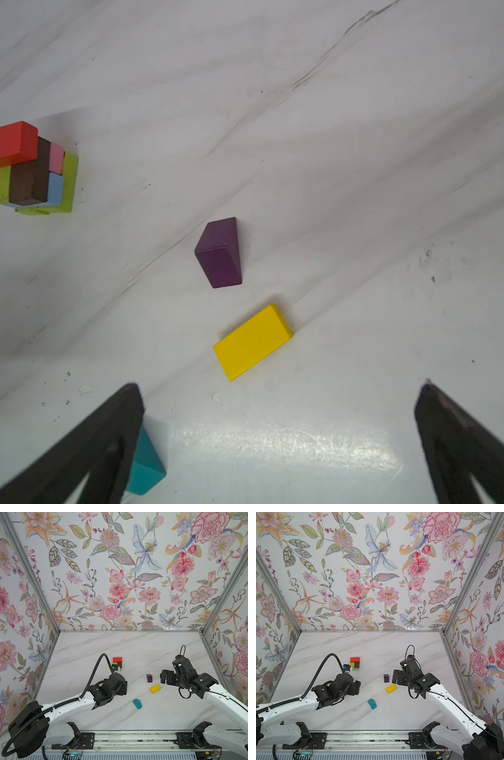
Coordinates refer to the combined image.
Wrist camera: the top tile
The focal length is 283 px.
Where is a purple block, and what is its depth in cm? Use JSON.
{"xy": [220, 252], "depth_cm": 23.2}
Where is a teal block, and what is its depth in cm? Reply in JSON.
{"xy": [147, 466], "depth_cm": 23.2}
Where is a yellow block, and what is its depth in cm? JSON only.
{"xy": [252, 342], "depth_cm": 22.7}
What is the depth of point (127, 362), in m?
0.268
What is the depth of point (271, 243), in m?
0.251
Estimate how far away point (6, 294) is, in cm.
31.3
